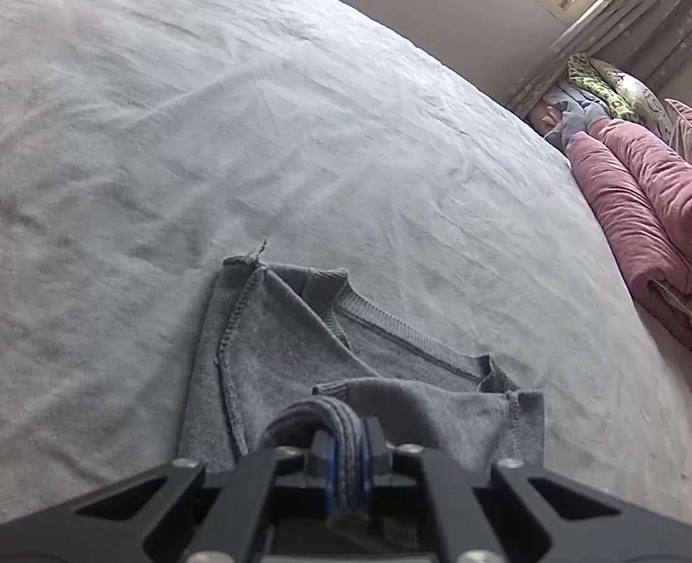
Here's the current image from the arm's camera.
Q: Could you estimate how far the spot at 331,23 is from the camera? Tell me briefly.
A: About 903 mm.
Q: distance between the spot at 372,250 and the spot at 384,263? Answer in a sentence.
A: The distance is about 16 mm.
Q: How far back from the lens is the spot at 372,250? Answer in a sentence.
A: The depth is 402 mm.
Q: For the log: distance between the spot at 444,408 and the spot at 331,23? Tell me briefly.
A: Around 898 mm.
Q: what depth is the spot at 95,156 at
Answer in a sentence.
A: It's 296 mm away.
Q: From the spot at 299,169, how far is the spot at 95,156? Answer in a sentence.
A: I get 193 mm.
Q: Which sits in front relative to the camera, the spot at 384,263 or the spot at 444,408? Answer in a sentence.
A: The spot at 444,408 is closer to the camera.
Q: Range to the spot at 299,169? Tell me briefly.
A: 430 mm from the camera.
